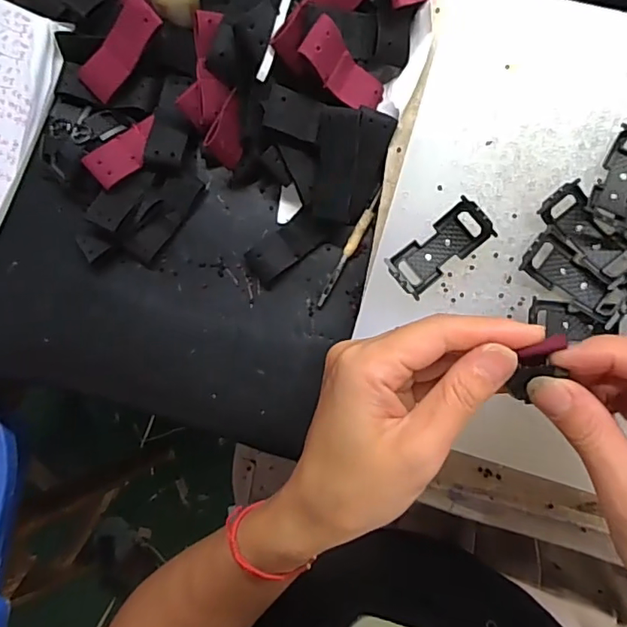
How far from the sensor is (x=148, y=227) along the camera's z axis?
363 mm

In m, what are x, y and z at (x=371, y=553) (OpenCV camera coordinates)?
(0.043, 0.179, 0.401)

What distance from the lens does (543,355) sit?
0.725ft

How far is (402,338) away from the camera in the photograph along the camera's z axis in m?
0.217

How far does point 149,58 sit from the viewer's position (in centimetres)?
35.9

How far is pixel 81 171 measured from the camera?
0.354 m

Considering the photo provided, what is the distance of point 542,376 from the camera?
21.8 centimetres

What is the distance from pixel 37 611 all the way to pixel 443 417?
108.4cm

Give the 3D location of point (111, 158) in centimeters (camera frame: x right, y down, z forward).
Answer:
(-13.1, -10.1, 34.9)

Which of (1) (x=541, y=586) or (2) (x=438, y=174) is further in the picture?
(1) (x=541, y=586)

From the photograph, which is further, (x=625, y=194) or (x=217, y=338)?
(x=217, y=338)

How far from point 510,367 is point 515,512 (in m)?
0.145

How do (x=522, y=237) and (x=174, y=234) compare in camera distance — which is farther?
(x=174, y=234)

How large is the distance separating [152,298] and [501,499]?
0.256 m

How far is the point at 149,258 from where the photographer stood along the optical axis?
366mm

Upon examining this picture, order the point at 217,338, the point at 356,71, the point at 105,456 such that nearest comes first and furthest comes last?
the point at 356,71, the point at 217,338, the point at 105,456

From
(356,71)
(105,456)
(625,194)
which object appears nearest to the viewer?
(625,194)

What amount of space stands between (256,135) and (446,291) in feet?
0.503

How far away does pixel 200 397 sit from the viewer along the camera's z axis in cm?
35.6

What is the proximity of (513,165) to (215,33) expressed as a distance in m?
0.196

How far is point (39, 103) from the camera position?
36.9 cm

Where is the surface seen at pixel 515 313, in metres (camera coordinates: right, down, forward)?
(0.112, 0.000, 0.299)

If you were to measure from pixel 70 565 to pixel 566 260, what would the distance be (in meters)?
1.084
